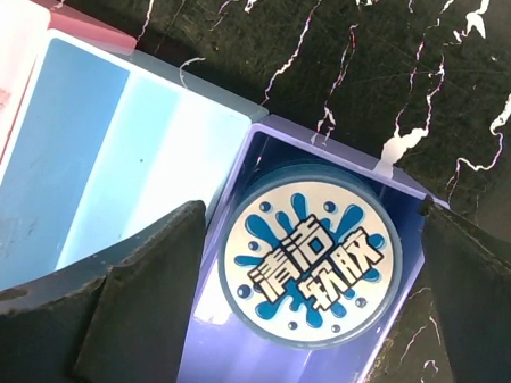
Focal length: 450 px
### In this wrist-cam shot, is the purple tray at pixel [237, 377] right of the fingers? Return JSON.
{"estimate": false}

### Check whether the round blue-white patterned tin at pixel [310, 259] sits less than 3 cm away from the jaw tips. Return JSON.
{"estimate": true}

